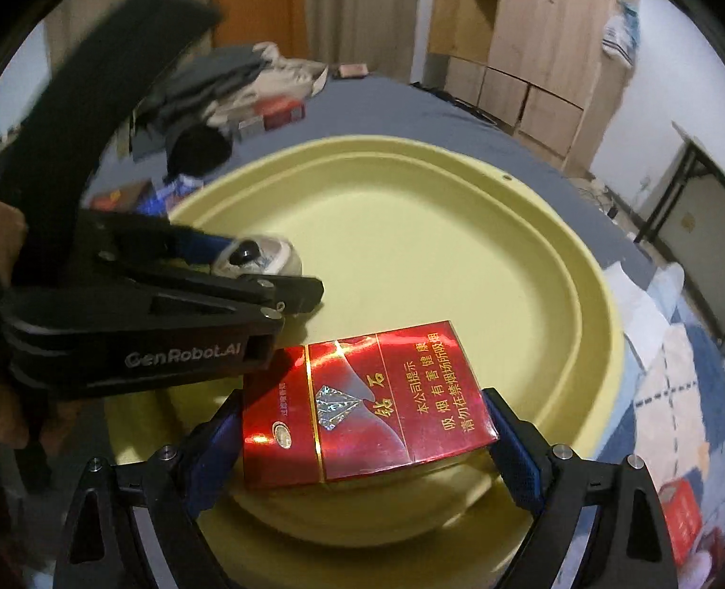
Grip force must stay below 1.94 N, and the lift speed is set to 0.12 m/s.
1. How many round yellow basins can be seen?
There is one round yellow basin.
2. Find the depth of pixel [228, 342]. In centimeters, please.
8.1
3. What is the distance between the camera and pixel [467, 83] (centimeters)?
155.5
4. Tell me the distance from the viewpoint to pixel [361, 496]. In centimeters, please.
10.0
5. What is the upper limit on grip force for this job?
The grip force must stay below 1.94 N.
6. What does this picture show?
A black gripper holds a red pack with gold Chinese writing over a pale yellow basin, with a cluttered grey surface and a checked cloth nearby.
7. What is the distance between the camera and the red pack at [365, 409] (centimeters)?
10.2
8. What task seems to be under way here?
Moving a red pack into or out of a yellow basin.
